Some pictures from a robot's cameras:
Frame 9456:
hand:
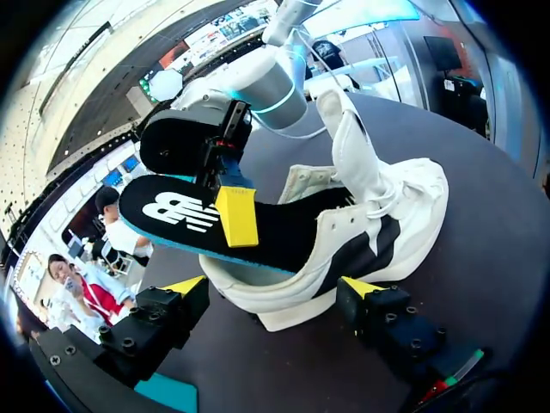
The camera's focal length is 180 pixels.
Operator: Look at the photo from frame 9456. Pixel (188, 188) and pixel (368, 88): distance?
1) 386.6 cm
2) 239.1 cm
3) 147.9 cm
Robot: 2)
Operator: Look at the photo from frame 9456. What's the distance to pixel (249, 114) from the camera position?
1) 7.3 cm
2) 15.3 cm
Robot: 2)
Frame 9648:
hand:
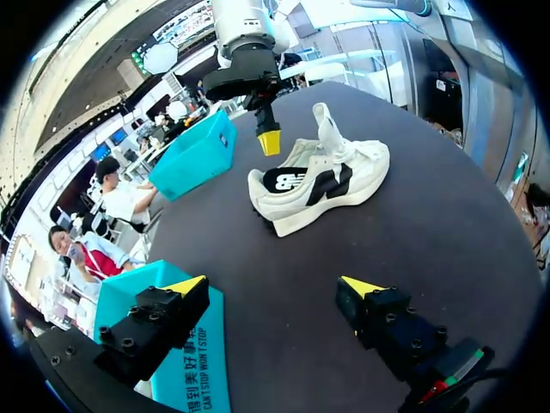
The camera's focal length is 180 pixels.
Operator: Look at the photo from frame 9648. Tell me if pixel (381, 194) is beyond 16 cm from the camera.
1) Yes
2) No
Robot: 1)
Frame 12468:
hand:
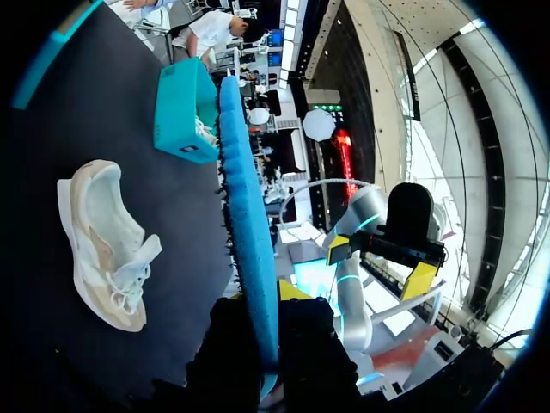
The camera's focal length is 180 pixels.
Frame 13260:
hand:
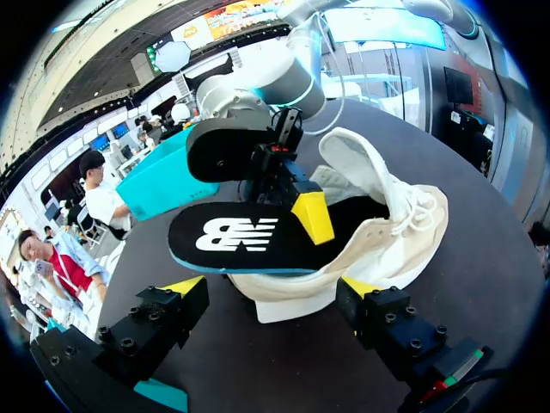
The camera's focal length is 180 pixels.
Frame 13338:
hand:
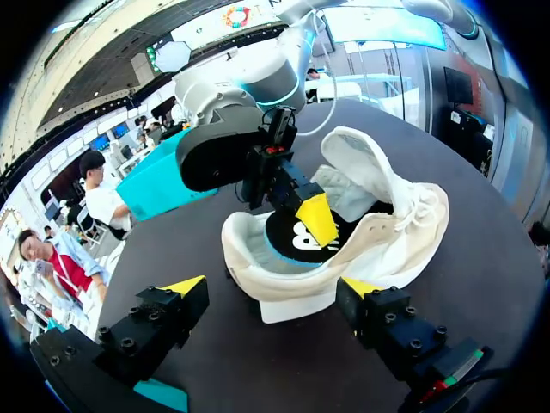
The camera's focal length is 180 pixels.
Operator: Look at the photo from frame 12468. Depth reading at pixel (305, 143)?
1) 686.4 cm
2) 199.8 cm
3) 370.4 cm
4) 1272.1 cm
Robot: 1)
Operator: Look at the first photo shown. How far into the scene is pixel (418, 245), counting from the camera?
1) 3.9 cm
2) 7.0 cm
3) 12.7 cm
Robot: 3)
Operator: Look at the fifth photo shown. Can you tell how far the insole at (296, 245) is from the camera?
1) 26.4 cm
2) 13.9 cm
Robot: 2)
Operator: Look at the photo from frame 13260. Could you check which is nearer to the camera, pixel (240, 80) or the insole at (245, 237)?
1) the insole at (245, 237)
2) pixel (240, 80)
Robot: 1)
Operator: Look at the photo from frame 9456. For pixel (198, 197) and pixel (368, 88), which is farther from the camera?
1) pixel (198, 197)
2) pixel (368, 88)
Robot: 2)
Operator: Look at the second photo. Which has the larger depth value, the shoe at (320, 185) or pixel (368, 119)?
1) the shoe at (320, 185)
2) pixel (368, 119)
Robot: 2)
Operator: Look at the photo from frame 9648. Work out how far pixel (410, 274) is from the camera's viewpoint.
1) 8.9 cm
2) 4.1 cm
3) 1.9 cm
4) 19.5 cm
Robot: 4)
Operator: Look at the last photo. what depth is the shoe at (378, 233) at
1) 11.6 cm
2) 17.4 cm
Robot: 1)
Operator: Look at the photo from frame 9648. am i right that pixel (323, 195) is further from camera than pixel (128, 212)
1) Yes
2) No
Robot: 2)
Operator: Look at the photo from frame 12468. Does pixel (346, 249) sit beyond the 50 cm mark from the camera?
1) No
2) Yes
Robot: 1)
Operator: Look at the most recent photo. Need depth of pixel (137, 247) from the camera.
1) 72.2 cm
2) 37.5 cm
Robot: 2)
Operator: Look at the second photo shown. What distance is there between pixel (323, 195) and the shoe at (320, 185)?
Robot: 2.3 cm
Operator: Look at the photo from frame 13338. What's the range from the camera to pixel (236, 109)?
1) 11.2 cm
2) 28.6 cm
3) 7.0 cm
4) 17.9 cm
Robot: 4)
